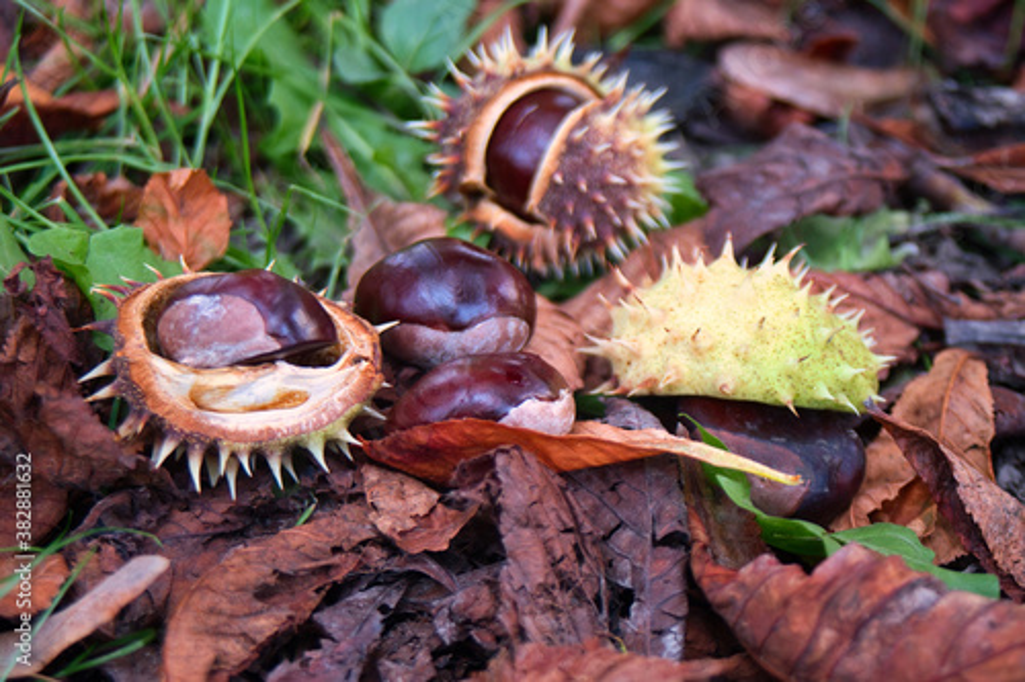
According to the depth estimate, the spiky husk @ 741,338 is 0.22 m from the camera.
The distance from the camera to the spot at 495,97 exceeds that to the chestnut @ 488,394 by 0.06 m.
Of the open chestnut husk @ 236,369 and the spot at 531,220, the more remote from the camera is the spot at 531,220.
